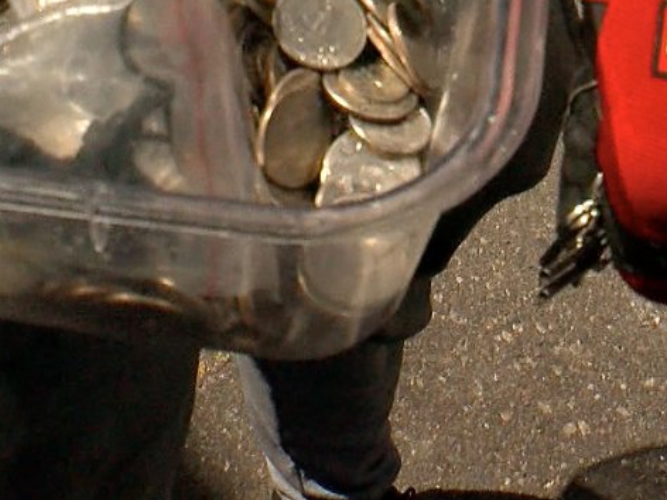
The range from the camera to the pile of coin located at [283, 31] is 48.6 centimetres.
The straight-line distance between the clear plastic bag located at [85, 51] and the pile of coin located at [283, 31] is 5.2 centimetres.
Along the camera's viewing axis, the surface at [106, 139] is 43.9 centimetres out.
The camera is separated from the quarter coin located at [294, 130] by 48.0 centimetres.
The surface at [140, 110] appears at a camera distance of 44.4 centimetres.
